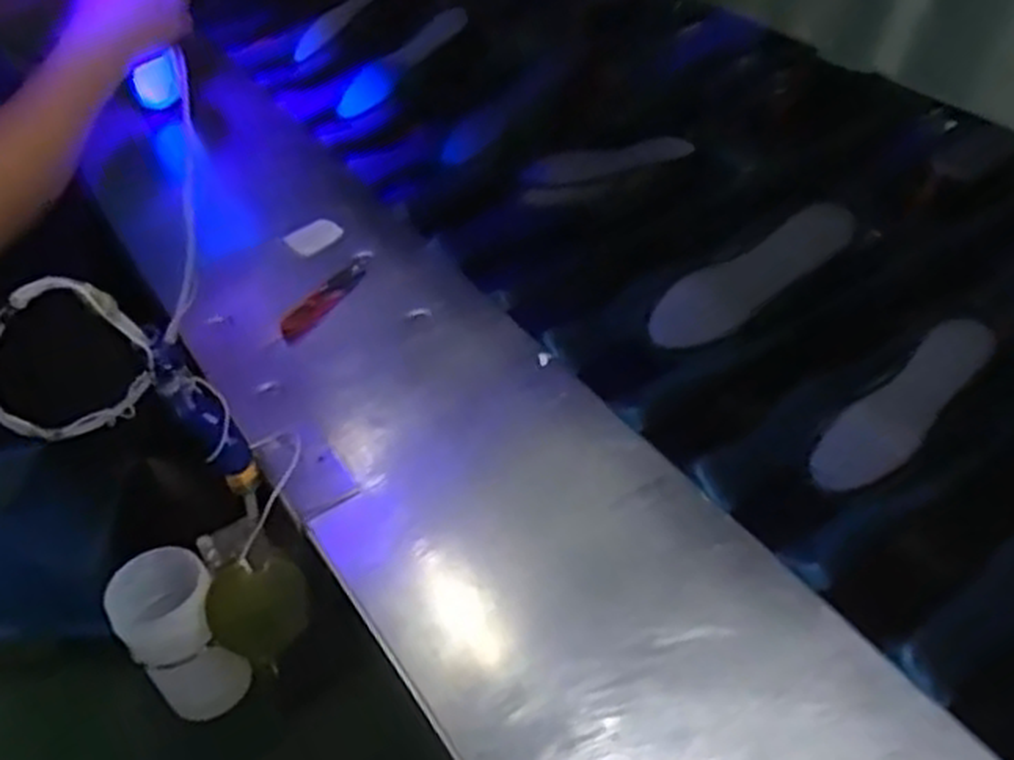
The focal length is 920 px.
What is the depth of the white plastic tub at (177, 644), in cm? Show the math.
Edge pixels: (140, 553), (214, 718)
True size across the view ~ 13.5 cm
Size in pixels = sqrt((214 - 140)**2 + (718 - 553)**2) = 181 px
Depth = focal length * true size / size in pixels = 920 * 13.5 / 181 = 68.6 cm
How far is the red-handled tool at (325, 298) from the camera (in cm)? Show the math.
Edge pixels: (280, 331), (371, 257)
True size across the view ~ 10.3 cm
Size in pixels = sqrt((371 - 280)**2 + (331 - 257)**2) = 117 px
Depth = focal length * true size / size in pixels = 920 * 10.3 / 117 = 81.0 cm
